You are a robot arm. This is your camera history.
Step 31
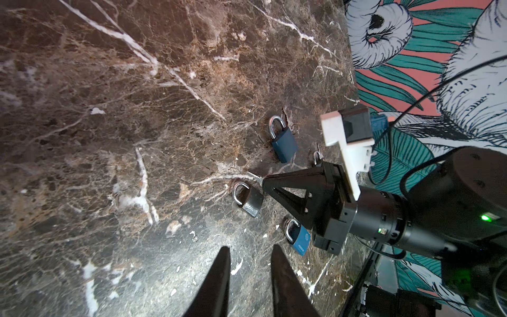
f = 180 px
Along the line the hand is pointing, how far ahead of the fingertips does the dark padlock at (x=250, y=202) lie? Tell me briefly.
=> Around 12.3 cm forward.
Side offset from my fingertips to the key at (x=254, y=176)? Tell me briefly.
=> Best guess: 1.2 cm right.
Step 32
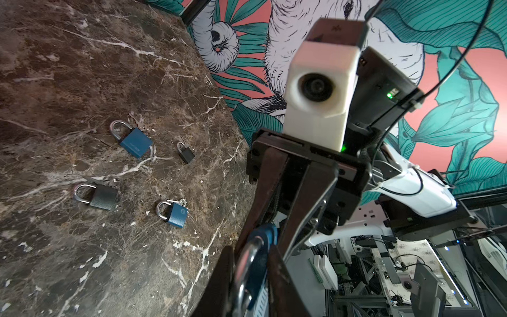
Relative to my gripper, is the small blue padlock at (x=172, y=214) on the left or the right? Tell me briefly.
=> Hmm, left.
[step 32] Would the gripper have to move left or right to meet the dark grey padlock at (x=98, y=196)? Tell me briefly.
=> Left, I think.
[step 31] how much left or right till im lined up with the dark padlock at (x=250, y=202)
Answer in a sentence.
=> It comes to 0.5 cm right.
